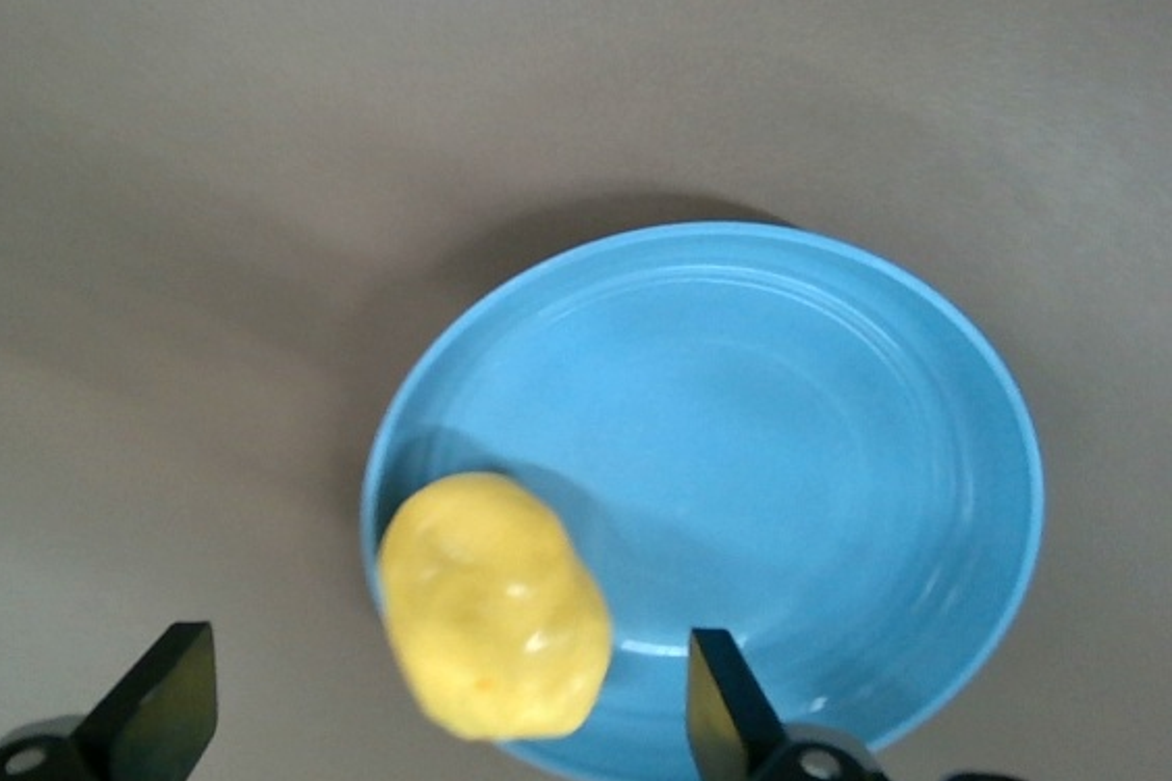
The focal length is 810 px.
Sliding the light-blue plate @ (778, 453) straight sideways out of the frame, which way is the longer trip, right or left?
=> left
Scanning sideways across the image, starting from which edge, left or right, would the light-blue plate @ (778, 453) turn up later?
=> left
